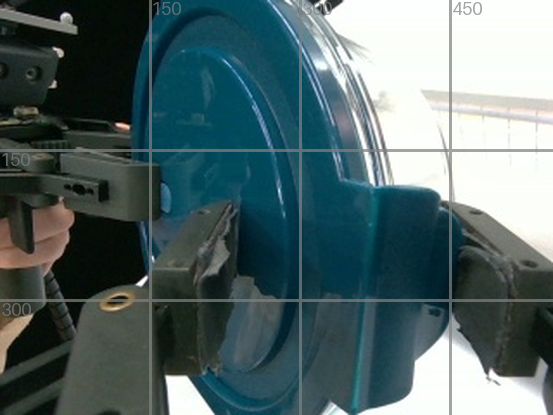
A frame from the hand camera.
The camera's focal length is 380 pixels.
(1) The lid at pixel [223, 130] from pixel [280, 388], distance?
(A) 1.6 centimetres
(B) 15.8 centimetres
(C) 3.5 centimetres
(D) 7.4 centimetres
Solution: D
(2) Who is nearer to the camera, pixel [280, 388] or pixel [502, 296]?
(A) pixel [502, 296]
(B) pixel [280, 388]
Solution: A
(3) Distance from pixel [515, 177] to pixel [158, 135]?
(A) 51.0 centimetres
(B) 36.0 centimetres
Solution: B
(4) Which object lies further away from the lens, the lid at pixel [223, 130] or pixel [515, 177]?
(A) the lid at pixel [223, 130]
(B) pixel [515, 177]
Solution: B
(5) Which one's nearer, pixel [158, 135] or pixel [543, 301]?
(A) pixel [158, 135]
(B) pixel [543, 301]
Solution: B
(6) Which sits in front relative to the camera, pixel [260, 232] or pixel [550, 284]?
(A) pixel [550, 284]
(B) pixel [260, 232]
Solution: A
